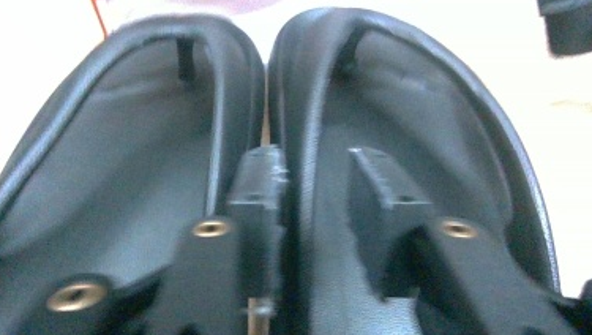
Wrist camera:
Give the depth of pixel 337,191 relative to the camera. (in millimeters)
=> 148mm.
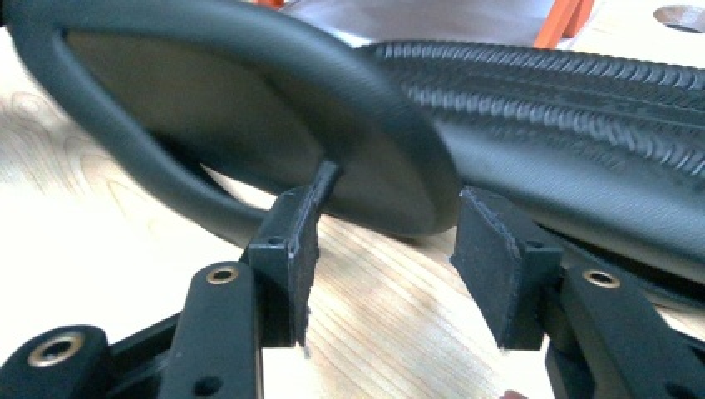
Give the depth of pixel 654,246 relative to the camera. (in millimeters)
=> 117mm.
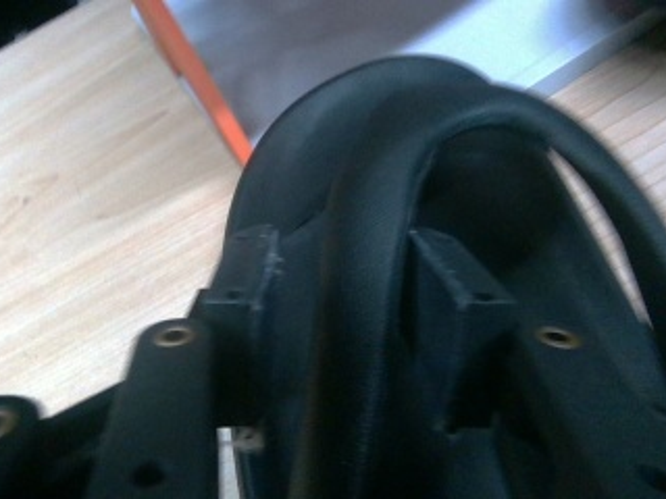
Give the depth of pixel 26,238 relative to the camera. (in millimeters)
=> 222mm.
